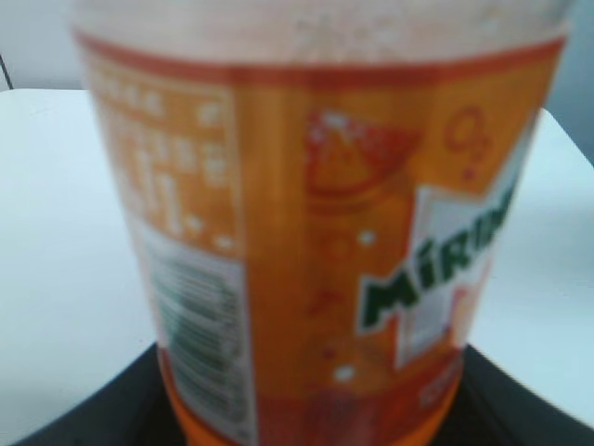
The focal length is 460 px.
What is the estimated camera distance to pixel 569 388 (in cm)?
20.0

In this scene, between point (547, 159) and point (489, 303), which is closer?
point (489, 303)

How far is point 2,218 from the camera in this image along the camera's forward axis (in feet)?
1.062

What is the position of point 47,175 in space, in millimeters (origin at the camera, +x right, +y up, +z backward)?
(-202, 27, -373)

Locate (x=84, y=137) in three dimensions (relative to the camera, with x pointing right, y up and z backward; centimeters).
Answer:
(-19.8, 6.5, -42.9)

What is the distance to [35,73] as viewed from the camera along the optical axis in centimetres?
55.8

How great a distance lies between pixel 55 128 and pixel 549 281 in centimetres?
43.7

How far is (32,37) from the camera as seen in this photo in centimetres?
53.6

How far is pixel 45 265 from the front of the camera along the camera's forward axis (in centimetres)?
28.2

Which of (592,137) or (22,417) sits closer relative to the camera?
(22,417)

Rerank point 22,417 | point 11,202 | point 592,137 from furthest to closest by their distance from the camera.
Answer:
1. point 592,137
2. point 11,202
3. point 22,417

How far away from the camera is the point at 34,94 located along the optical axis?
53.3 centimetres

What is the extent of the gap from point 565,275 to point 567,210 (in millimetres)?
68

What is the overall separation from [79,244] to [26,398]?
0.368 ft

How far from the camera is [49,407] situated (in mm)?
202

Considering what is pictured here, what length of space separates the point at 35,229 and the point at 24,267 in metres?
0.041

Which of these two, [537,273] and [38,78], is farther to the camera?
[38,78]

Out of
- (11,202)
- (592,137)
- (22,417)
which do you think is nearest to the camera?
(22,417)

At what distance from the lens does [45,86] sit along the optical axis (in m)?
0.562

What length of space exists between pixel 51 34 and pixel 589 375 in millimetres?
593

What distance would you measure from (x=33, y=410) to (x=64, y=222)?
0.490 ft

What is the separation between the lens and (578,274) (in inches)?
10.11

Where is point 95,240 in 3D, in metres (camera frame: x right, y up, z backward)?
(-0.133, -0.021, -0.302)
